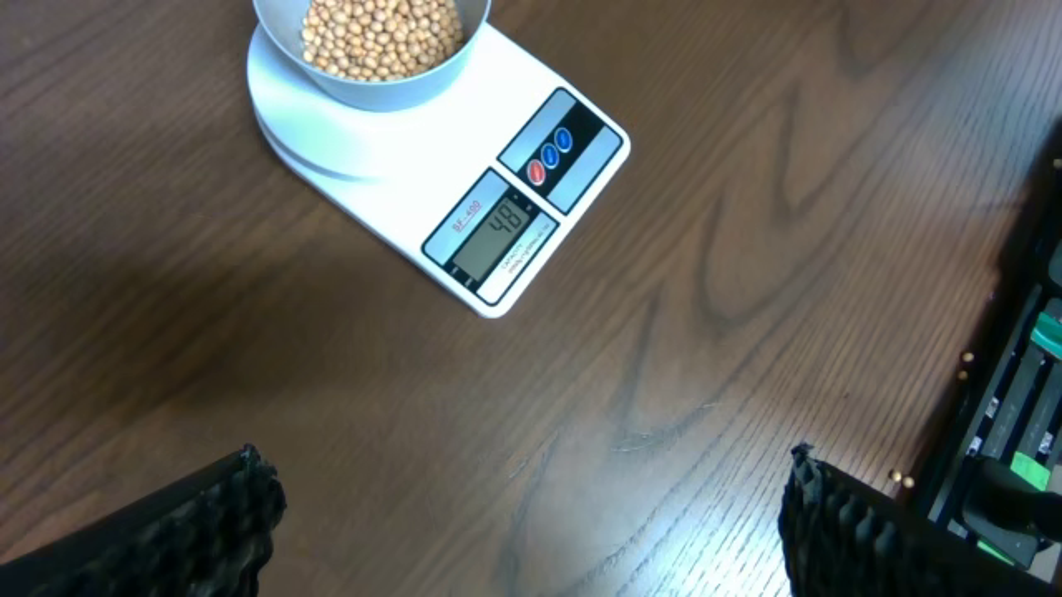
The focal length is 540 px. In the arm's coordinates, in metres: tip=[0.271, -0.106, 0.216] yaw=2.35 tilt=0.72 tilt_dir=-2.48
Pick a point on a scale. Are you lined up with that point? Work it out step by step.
Scale: at (470, 174)
Spot straight below the gripper: (489, 454)
Error right in the picture ≈ -0.017 m
Error up in the picture ≈ 0.162 m
Picture right, in the arm's axes = (cos(yaw), sin(yaw)) = (cos(2.35), sin(2.35)) = (-0.703, 0.711)
Picture up, in the arm's axes = (-sin(yaw), cos(yaw)) = (-0.711, -0.703)
Move = error right * picture right + error up * picture up = -0.017 * (-0.703, 0.711) + 0.162 * (-0.711, -0.703) = (-0.103, -0.126) m
New position = tip + move = (0.271, -0.106) + (-0.103, -0.126) = (0.168, -0.232) m
Length of the move = sqrt((-0.103)^2 + (-0.126)^2) = 0.163 m
Lined up (within 0.02 m)? 0.163 >= 0.02, so no
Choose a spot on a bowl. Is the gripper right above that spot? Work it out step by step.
Bowl: at (389, 97)
Spot straight below the gripper: (489, 454)
Error right in the picture ≈ -0.060 m
Error up in the picture ≈ 0.179 m
Picture right, in the arm's axes = (cos(yaw), sin(yaw)) = (cos(2.35), sin(2.35)) = (-0.703, 0.711)
Picture up, in the arm's axes = (-sin(yaw), cos(yaw)) = (-0.711, -0.703)
Move = error right * picture right + error up * picture up = -0.060 * (-0.703, 0.711) + 0.179 * (-0.711, -0.703) = (-0.085, -0.168) m
New position = tip + move = (0.271, -0.106) + (-0.085, -0.168) = (0.186, -0.274) m
Length of the move = sqrt((-0.085)^2 + (-0.168)^2) = 0.188 m
Lined up (within 0.02 m)? 0.188 >= 0.02, so no
